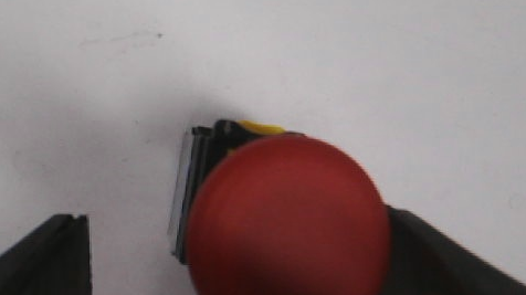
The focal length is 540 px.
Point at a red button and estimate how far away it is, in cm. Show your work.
Position in the image: (287, 235)
Opposite edges: (187, 242), (389, 242)
Size in pixels = 389 - 187 = 202 px
True size: about 3.9 cm
Distance = focal length * true size / size in pixels = 540 * 3.9 / 202 = 10.4 cm
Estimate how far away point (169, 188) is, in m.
0.172
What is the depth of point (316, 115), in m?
0.181
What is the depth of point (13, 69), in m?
0.164
